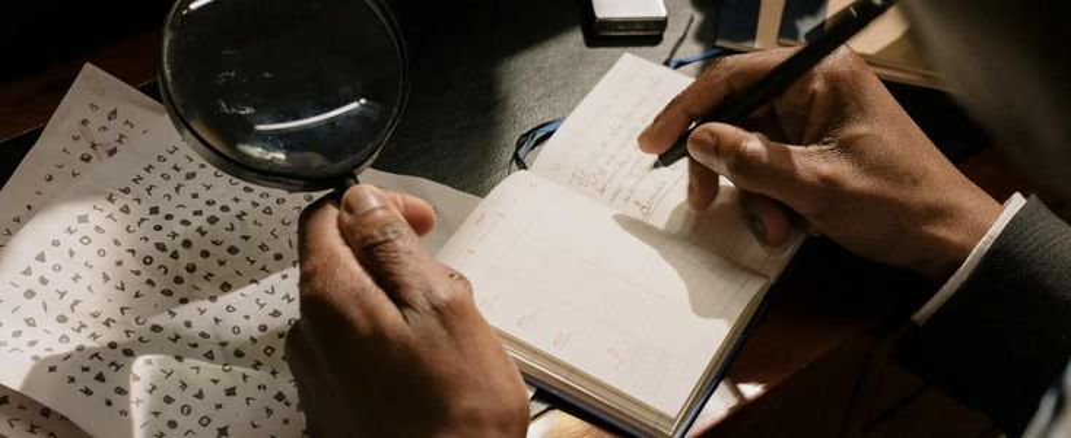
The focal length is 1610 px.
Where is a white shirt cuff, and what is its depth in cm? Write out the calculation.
Position in the image: (969, 262)
Edge pixels: (918, 323), (1022, 196)
Size in pixels = sqrt((1022 - 918)**2 + (323 - 196)**2) = 164 px
Real size ~ 7.5 cm
Depth = focal length * real size / size in pixels = 1610 * 7.5 / 164 = 73.6 cm
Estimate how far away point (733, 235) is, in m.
0.758
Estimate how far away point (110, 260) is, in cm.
72.8
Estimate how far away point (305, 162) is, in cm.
64.6
